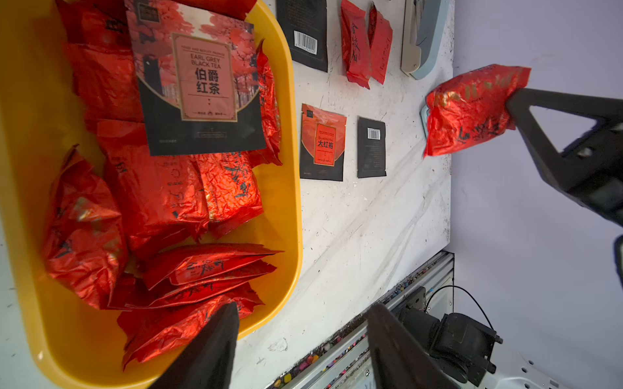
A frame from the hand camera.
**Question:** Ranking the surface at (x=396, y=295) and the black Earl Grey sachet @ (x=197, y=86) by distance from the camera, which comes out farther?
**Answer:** The surface at (x=396, y=295), I'd say.

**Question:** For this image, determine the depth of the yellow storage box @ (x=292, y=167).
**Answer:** 19.5 centimeters from the camera.

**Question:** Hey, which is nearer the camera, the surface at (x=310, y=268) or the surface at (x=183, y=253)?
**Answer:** The surface at (x=183, y=253), by the look of it.

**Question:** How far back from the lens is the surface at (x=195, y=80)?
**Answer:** It's about 14.6 centimeters away.

